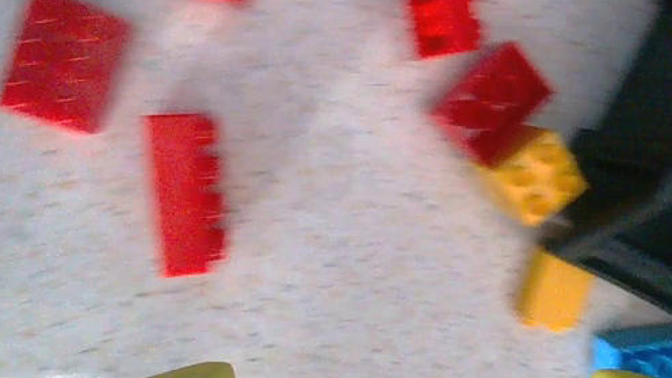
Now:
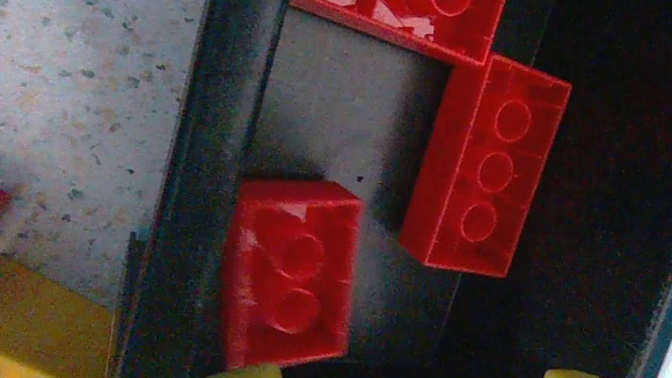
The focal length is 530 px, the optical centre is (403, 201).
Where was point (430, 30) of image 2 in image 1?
out of view
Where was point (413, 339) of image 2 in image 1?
out of view
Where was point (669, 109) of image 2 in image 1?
out of view
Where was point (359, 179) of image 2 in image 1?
out of view
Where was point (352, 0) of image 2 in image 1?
out of view
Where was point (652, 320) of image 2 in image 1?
out of view
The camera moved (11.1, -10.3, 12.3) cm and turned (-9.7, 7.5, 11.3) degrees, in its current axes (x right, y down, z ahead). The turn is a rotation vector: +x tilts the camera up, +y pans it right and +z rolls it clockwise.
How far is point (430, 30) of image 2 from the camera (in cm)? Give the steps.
Same point in image 1: out of view, so can't triangulate
Depth ~ 14.6 cm
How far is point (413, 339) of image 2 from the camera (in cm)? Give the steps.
Same point in image 1: out of view, so can't triangulate
Depth ~ 18.9 cm
